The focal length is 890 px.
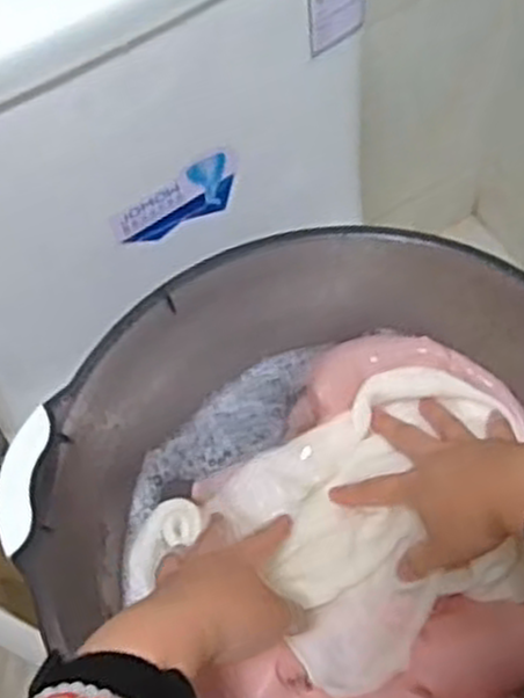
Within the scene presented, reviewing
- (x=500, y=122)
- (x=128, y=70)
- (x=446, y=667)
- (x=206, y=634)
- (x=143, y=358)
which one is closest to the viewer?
(x=206, y=634)

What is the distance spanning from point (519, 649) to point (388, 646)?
0.271ft

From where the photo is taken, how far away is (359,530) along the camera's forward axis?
0.576m

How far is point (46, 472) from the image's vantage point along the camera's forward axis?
1.698 feet

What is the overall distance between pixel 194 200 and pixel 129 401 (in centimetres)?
14.2

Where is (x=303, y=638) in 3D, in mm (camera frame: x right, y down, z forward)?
(26, 186, 555)

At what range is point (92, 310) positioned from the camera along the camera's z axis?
0.746 metres

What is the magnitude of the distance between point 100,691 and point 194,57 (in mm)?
457

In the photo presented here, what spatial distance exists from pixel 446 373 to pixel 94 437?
0.241 metres

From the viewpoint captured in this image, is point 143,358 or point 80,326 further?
point 80,326

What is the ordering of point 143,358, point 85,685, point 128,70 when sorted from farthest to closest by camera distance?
point 128,70 > point 143,358 > point 85,685

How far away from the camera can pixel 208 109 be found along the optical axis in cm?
67.2

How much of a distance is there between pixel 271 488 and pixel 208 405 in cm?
8.3

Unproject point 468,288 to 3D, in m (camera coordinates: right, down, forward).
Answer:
(0.136, -0.039, 0.587)

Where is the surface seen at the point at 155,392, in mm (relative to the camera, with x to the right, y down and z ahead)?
(-71, 31, 612)

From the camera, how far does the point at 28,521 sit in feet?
1.646

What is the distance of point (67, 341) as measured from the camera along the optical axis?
75.2 centimetres

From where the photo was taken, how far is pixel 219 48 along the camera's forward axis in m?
0.643

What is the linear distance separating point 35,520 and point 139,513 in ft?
0.369

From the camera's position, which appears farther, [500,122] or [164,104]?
[500,122]

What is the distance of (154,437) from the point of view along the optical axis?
0.627 metres

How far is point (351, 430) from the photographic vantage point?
0.609 meters
